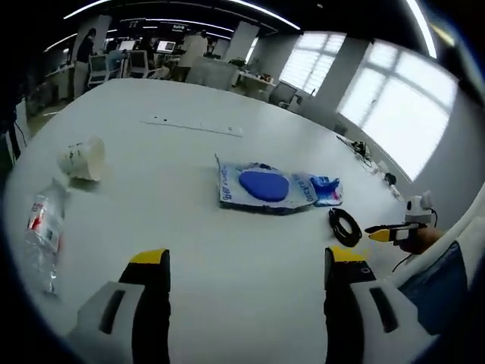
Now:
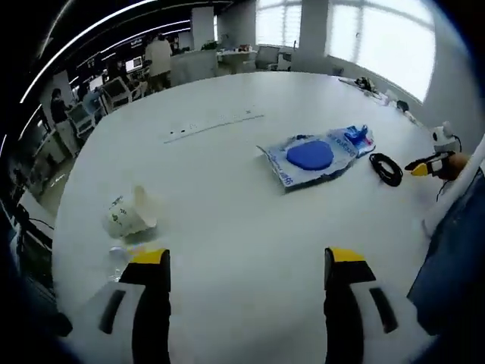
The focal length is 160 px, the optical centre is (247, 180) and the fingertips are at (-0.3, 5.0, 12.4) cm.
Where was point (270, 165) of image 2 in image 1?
[217, 177]
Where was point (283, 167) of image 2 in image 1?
[229, 184]
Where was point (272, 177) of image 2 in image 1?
[214, 189]
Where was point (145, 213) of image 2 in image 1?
[94, 167]
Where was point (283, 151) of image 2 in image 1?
[239, 171]
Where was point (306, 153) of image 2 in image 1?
[260, 181]
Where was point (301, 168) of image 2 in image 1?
[248, 192]
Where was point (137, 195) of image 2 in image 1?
[95, 148]
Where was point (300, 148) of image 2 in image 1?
[256, 174]
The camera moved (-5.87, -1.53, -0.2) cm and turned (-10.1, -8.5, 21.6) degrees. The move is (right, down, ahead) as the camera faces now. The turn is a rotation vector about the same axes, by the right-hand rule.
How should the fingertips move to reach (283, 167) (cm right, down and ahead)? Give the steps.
Same point in image 1: (229, 184)
Lens distortion: small
Without the rotation = (229, 184) rotated by (10.1, 8.5, -21.6) degrees = (250, 158)
Disparity in x = 250 - 283 = -33 px
Pixels from centre = 250 - 247 = 3 px
Depth = (focal length × move right - pixels from centre × move ahead) / disparity = (160 × (-5.87) - 3 × (-0.2)) / (-33) = (-939.2 - (-0.6)) / (-33) = -938.6 / (-33) = 28.4 cm
Right of the camera = (x - centre x) × depth / focal length = (283 - 247) × 28.4 / 160 = 6.4 cm
Down from the camera = (y - centre y) × depth / focal length = (167 - 180) × 28.4 / 160 = -2.3 cm
From the fingertips = (right, down, depth) - fingertips = (6.4, -2.3, 28.4) - (-0.3, 5.0, 12.4) = (6.7, -7.3, 16.0) cm
Between the fingers? no
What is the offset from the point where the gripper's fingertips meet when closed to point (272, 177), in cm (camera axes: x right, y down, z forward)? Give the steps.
Same point in image 1: (214, 189)
Lens distortion: small
Without the rotation = (214, 189) rotated by (10.1, 8.5, -21.6) degrees = (238, 168)
Disparity in x = 238 - 272 = -34 px
Pixels from centre = 238 - 247 = -9 px
Depth = (focal length × move right - pixels from centre × move ahead) / disparity = (160 × (-5.87) - (-9) × (-0.2)) / (-34) = (-939.2 - 1.8) / (-34) = -941 / (-34) = 27.7 cm
Right of the camera = (x - centre x) × depth / focal length = (272 - 247) × 27.7 / 160 = 4.3 cm
Down from the camera = (y - centre y) × depth / focal length = (177 - 180) × 27.7 / 160 = -0.5 cm
From the fingertips = (right, down, depth) - fingertips = (4.3, -0.5, 27.7) - (-0.3, 5.0, 12.4) = (4.6, -5.5, 15.3) cm
Between the fingers? no
